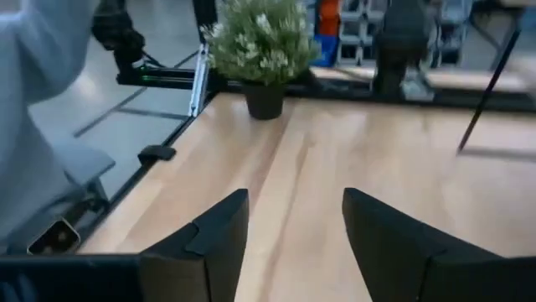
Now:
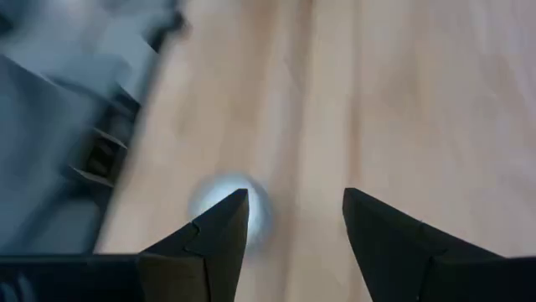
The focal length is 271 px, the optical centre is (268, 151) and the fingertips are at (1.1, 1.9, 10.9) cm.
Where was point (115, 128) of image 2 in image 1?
[80, 222]
